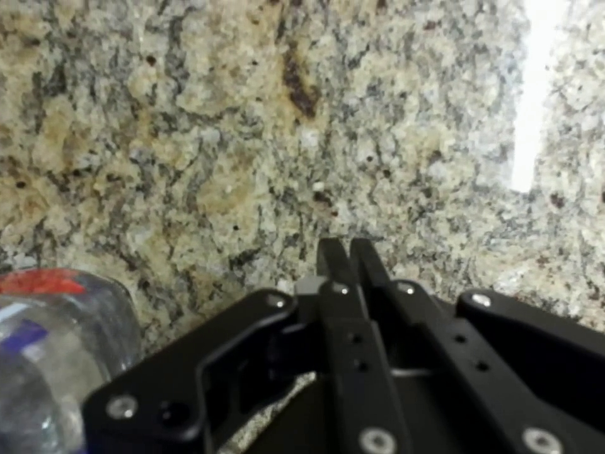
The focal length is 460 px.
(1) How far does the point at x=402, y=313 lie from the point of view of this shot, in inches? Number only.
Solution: 4.9
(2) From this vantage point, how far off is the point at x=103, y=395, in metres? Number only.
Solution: 0.086
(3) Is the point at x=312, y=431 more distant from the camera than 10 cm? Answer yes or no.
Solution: No
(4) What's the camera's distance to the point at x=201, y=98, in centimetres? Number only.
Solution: 19.5
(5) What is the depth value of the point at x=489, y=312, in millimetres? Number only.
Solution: 121
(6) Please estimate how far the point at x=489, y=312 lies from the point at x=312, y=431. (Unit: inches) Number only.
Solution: 2.4
